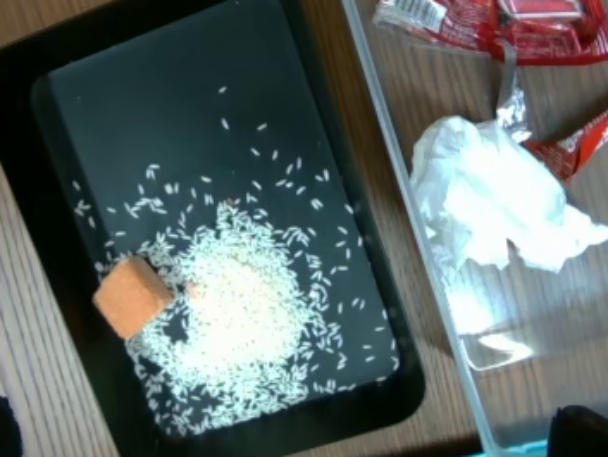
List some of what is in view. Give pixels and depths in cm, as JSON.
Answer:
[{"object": "orange cube", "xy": [131, 297], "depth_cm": 32.9}, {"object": "crumpled white napkin", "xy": [500, 212], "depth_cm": 28.3}, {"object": "black tray", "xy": [14, 107], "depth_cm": 32.7}]

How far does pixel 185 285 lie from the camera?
1.141ft

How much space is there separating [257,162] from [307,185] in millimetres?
33

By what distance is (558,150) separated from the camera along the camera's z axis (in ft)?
1.021

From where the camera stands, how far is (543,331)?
34.4cm

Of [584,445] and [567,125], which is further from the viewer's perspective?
[567,125]

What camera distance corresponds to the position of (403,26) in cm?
31.4

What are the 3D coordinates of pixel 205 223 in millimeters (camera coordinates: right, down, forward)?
(-61, -3, 342)

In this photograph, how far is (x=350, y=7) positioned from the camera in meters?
0.278

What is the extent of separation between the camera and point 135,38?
32.8 centimetres

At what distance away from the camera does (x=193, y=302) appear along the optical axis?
0.349 m

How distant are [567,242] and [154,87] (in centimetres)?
24.7

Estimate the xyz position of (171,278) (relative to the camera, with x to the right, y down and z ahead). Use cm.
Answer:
(-8.3, 3.1, 34.8)

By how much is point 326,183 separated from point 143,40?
138 millimetres

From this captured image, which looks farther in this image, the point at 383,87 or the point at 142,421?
the point at 142,421

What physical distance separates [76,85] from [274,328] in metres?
0.192

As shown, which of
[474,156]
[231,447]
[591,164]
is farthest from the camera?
[231,447]

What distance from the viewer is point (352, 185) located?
33.4 cm
